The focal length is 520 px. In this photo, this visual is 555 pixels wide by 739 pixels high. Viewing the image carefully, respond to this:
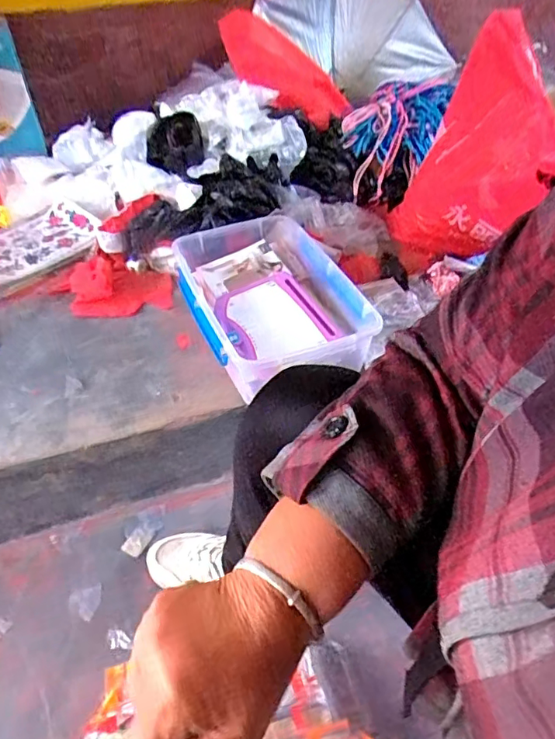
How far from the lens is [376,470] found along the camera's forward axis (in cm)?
32.3

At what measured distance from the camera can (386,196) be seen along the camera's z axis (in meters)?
1.20

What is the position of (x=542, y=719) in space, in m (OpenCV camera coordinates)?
(0.096, 0.127, 0.189)

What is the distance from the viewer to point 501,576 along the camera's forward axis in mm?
219

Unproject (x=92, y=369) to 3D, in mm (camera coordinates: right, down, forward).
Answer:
(-313, 1, 883)

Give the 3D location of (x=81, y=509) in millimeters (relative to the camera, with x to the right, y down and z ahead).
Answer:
(-319, 227, 847)

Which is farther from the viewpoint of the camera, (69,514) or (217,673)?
(69,514)

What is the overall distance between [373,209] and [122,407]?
2.397 feet

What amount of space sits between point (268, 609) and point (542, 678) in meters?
0.14

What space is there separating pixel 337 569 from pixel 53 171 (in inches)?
55.88

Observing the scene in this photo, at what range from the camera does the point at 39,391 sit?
0.85 metres

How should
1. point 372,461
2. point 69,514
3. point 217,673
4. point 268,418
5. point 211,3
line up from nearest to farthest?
point 217,673 < point 372,461 < point 268,418 < point 69,514 < point 211,3

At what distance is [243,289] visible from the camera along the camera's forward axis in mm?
899

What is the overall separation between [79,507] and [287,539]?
63.7 cm

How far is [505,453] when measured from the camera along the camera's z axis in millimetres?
269

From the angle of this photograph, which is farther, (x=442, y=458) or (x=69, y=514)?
(x=69, y=514)

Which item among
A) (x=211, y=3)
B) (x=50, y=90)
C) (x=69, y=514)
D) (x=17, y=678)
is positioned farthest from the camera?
(x=50, y=90)

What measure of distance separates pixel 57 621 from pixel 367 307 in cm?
65.5

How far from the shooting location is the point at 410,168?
119.2 cm

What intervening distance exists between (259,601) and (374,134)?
3.794ft

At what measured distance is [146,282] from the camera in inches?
40.61

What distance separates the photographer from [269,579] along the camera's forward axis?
0.29 metres

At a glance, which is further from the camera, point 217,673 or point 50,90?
point 50,90
